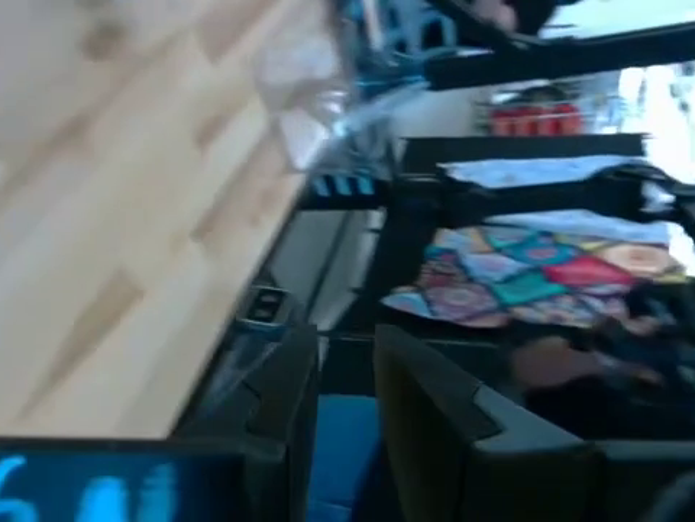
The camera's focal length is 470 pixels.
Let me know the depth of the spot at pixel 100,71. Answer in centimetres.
It's about 30.1 centimetres away.
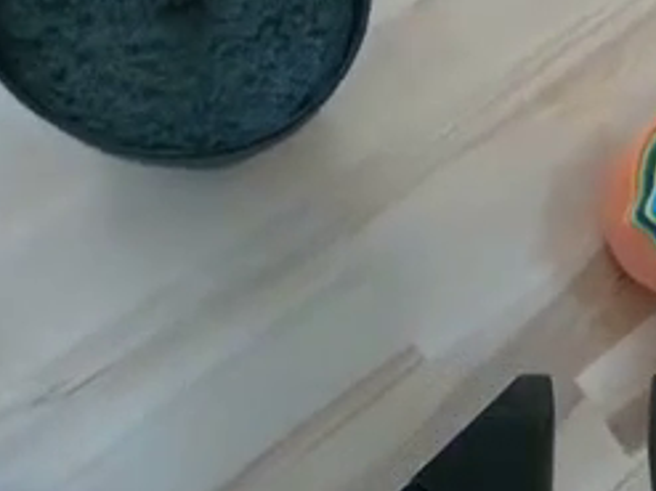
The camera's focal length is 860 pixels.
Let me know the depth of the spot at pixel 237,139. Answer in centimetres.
It's about 29.0 centimetres away.
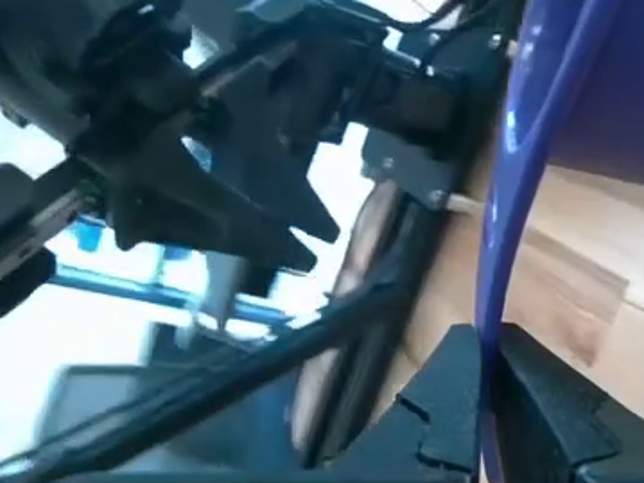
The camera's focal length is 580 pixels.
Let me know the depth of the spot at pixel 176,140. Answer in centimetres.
It's about 23.9 centimetres away.
